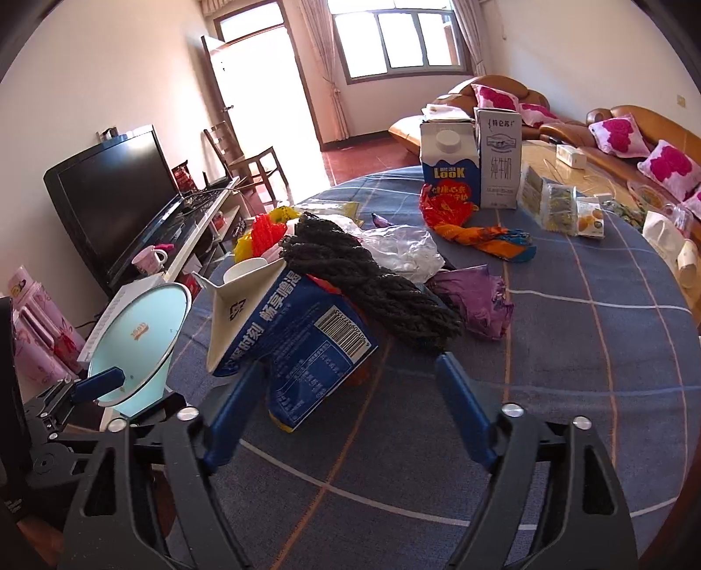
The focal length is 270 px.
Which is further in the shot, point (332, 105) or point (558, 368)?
point (332, 105)

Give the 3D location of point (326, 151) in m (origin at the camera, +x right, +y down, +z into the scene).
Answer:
(-0.262, -1.798, 3.267)

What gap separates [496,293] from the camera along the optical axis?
6.95 inches

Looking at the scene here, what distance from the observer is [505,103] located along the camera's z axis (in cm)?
174.7

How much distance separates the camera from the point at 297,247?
0.128 metres

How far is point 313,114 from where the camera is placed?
9.727 ft

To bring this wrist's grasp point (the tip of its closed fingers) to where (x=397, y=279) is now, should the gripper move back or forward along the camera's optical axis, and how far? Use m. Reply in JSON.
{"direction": "forward", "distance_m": 0.020}

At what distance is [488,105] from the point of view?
1.772 metres

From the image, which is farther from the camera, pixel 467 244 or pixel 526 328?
pixel 467 244

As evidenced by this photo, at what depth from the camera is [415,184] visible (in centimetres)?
39.2

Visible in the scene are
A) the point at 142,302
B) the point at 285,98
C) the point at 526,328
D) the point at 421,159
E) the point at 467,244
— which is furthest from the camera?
the point at 285,98

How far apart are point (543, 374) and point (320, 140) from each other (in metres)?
3.702

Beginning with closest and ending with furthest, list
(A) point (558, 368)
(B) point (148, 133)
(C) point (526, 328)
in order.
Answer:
1. (A) point (558, 368)
2. (C) point (526, 328)
3. (B) point (148, 133)

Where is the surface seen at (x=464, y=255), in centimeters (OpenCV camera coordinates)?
(12.0, -3.3, 25.6)

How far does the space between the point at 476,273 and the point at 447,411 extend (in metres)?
0.101

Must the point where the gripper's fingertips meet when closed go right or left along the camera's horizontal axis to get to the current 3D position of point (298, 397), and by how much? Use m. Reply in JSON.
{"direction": "left", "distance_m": 0.025}

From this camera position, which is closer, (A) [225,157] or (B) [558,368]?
(B) [558,368]

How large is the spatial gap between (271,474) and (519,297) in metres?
0.232

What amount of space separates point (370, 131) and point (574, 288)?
3650mm

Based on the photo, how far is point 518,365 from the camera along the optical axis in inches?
6.16

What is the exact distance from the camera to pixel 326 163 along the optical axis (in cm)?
283.7

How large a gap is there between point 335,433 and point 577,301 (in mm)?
228

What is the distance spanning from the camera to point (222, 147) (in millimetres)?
2128

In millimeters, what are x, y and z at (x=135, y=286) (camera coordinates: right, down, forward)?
(-661, -4, 659)

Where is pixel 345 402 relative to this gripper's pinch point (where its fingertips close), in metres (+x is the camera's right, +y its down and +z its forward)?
(-0.001, 0.041, 0.042)

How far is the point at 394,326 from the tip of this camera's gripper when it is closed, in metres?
0.036

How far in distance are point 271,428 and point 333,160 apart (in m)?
3.127
